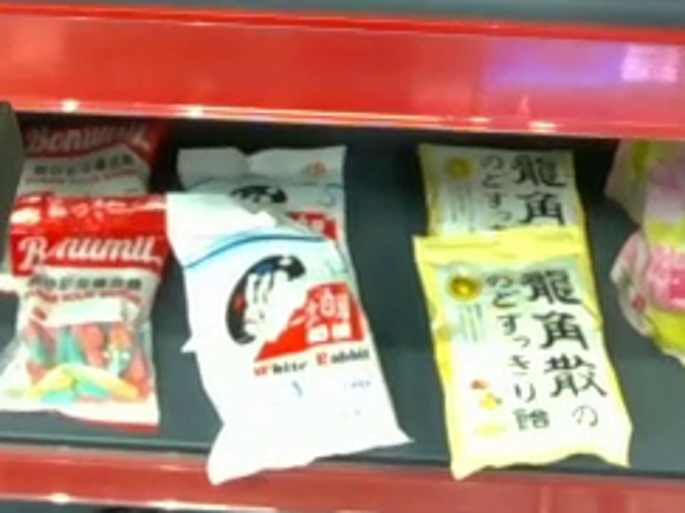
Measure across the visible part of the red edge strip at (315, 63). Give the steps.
Real span ≈ 3.6 cm
Edge pixels: (313, 120), (317, 16)
Span in the image = √((317 - 313)² + (120 - 16)²) = 104 px
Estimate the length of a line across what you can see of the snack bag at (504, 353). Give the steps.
Real span ≈ 11.2 cm
Edge pixels: (437, 365), (601, 337)
Span in the image = √((601 - 437)² + (365 - 337)²) = 166 px
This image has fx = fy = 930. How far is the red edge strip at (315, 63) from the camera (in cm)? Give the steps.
Distance = focal length × real span / span in the image = 930 × 3.6 / 104 = 32.2 cm
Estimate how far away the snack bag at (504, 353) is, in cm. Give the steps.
Distance = focal length × real span / span in the image = 930 × 11.2 / 166 = 62.7 cm
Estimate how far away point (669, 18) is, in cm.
30.9
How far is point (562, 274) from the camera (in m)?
0.649
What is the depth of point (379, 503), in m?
0.592
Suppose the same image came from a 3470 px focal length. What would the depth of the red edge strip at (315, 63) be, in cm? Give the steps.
Distance = focal length × real span / span in the image = 3470 × 3.6 / 104 = 120.1 cm
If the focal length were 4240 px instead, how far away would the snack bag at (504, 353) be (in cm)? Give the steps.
Distance = focal length × real span / span in the image = 4240 × 11.2 / 166 = 286.1 cm
